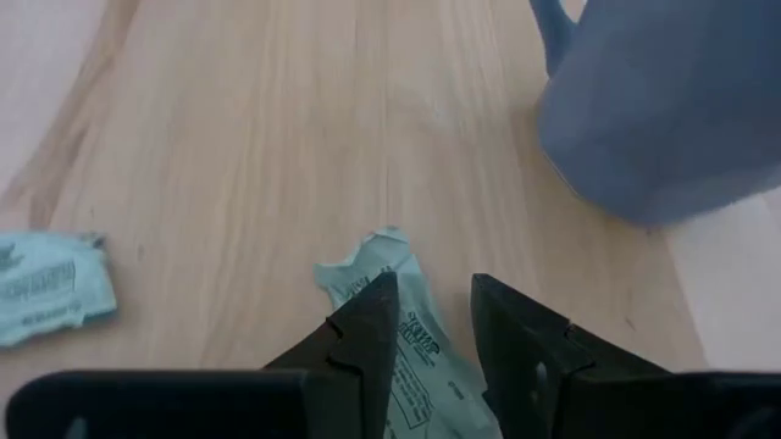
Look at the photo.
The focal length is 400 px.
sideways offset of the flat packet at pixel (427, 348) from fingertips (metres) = left: 0.002
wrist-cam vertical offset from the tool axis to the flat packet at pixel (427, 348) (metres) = down: 0.008
